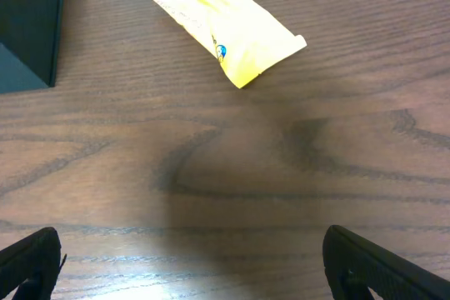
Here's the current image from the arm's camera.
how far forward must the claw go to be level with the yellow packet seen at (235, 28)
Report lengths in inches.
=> 5.3 in.
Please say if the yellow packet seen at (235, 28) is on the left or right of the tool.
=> Right.
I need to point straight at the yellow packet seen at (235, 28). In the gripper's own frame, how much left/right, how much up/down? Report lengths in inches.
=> Right by 1.3 in, then up by 2.7 in.
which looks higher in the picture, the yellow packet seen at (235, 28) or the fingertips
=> The yellow packet seen at (235, 28).
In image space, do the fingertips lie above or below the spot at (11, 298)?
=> Above.
